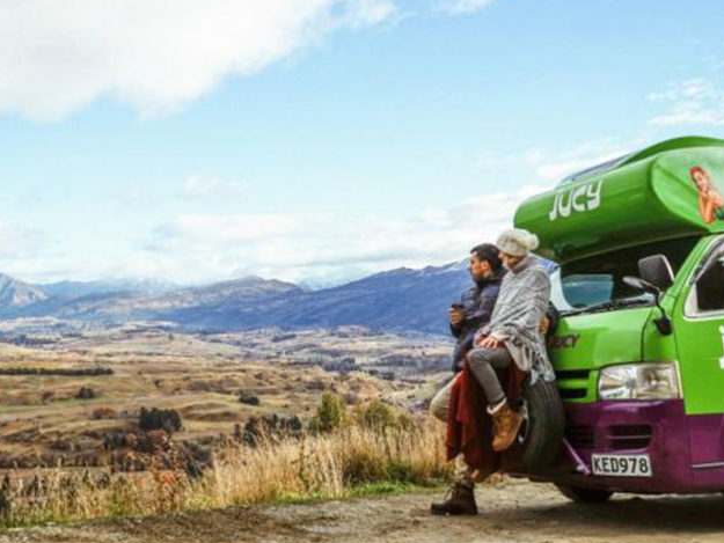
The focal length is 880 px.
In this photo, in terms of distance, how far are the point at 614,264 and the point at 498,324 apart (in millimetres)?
1428

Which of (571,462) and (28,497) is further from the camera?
(28,497)

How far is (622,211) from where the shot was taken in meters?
7.29

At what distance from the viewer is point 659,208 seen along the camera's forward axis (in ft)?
22.9

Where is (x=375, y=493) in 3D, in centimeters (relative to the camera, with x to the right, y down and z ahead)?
(15, 243, 960)

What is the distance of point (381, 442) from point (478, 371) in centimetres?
429

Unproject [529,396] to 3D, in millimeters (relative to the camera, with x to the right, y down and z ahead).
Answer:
(1324, 987, 6938)

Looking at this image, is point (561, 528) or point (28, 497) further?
point (28, 497)

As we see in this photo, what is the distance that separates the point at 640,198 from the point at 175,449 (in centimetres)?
565

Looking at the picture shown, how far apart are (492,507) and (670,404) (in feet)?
8.90

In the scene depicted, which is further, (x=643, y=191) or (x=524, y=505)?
(x=524, y=505)

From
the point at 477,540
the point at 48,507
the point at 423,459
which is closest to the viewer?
the point at 477,540

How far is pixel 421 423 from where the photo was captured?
12.0 meters

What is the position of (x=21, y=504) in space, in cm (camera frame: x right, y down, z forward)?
(-332, 227, 850)

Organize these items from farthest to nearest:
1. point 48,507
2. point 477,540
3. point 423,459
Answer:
point 423,459 > point 48,507 > point 477,540

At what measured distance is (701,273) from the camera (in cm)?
687

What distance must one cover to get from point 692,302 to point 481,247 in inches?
71.6

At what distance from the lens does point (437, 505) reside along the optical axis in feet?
26.2

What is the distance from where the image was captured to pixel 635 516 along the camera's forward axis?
7.63 meters

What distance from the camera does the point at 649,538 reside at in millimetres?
6543

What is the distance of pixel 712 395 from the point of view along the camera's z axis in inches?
259

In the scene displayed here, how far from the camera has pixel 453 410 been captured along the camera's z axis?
7.33 meters

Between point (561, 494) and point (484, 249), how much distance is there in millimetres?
3258
